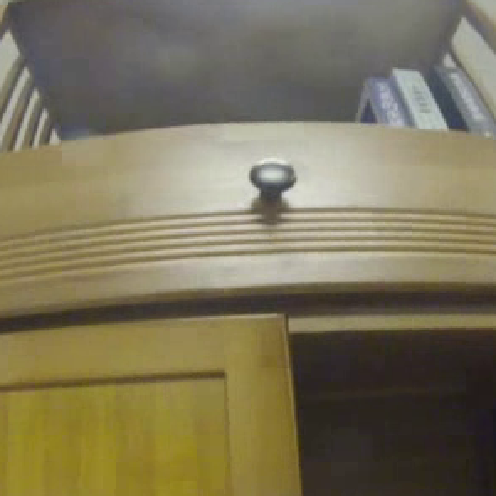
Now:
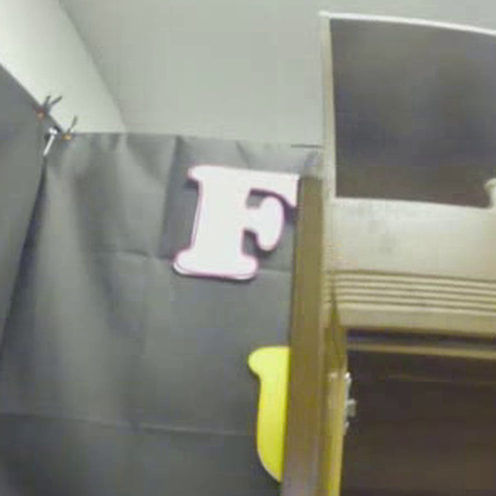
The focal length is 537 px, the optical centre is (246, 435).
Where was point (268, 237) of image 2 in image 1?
hidden
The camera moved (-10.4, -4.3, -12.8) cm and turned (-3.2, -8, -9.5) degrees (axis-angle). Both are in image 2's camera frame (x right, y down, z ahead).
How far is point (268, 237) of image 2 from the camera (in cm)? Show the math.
In image 1: hidden, so can't triangulate
Estimated depth ≈ 87.8 cm
